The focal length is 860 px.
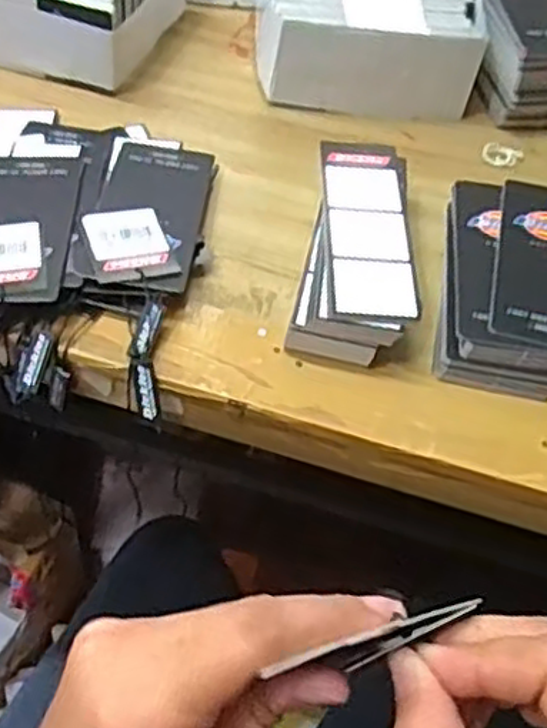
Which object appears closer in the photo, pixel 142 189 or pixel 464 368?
pixel 464 368

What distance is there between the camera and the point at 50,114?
0.48 meters

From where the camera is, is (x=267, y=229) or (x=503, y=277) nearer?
(x=503, y=277)

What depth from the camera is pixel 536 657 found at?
0.20 metres

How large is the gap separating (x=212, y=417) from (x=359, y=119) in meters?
0.22

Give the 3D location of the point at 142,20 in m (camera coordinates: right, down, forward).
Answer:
(-0.076, -0.197, 0.498)

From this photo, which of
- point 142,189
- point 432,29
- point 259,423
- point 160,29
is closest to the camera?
point 259,423

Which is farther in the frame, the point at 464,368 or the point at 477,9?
the point at 477,9

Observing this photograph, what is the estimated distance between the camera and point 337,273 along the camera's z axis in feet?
1.25

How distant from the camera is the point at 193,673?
0.19 meters

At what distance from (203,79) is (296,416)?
25.3 cm

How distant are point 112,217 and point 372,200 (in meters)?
0.12

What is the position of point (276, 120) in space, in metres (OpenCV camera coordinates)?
(0.001, -0.139, 0.502)

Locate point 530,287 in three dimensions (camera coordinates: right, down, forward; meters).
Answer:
(0.115, -0.034, 0.401)

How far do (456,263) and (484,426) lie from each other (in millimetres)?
82

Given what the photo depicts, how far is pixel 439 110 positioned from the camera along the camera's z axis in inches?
20.01

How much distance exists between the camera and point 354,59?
0.48 meters

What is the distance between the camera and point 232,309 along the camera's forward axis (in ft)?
1.31

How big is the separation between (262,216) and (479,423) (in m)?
0.16

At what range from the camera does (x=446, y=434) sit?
0.36 metres

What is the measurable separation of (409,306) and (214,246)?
0.11 m

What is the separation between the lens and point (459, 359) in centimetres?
38.2

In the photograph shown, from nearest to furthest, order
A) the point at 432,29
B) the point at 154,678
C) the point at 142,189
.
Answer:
the point at 154,678, the point at 142,189, the point at 432,29
